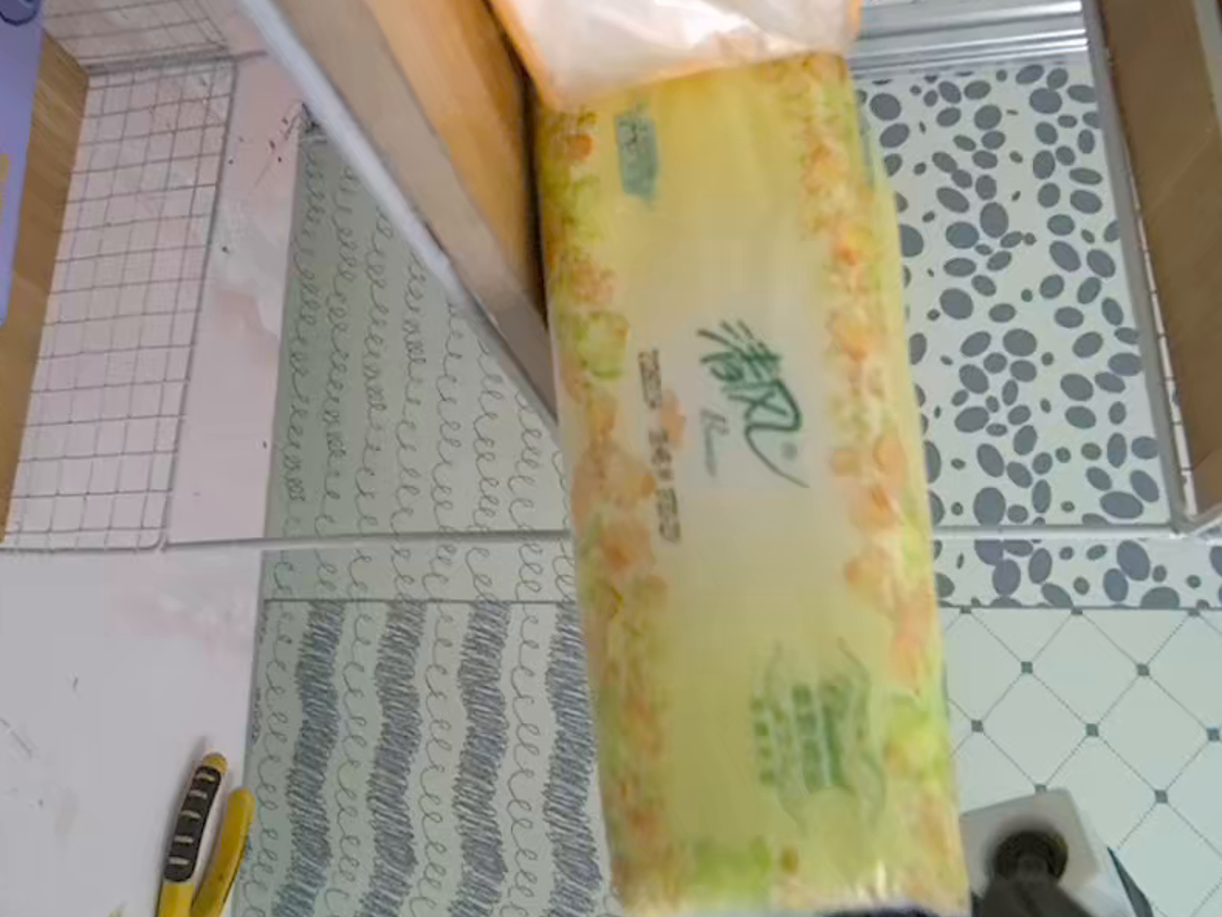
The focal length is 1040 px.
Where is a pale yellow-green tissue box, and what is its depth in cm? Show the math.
Location: (722, 264)
Edges: (573, 517), (923, 480)
Size in pixels = √((923 - 573)² + (517 - 480)²) = 352 px
True size ≈ 4.7 cm
Depth = focal length × true size / size in pixels = 1040 × 4.7 / 352 = 13.9 cm
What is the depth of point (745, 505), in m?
0.141
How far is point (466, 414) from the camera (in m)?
0.700
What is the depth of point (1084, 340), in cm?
61.1
